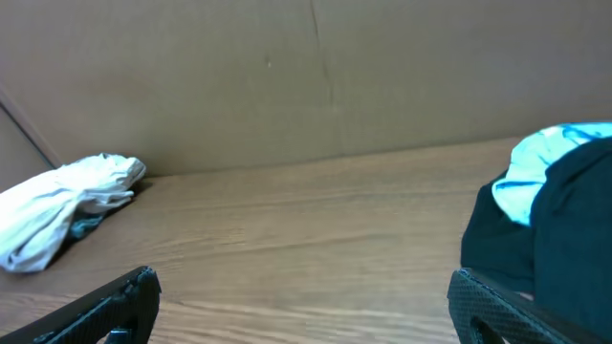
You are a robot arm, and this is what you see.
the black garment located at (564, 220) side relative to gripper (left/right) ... right
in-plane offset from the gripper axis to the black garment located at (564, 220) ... 26.4 centimeters to the right / 10.4 centimeters down
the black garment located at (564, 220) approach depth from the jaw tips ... 19.3 centimeters
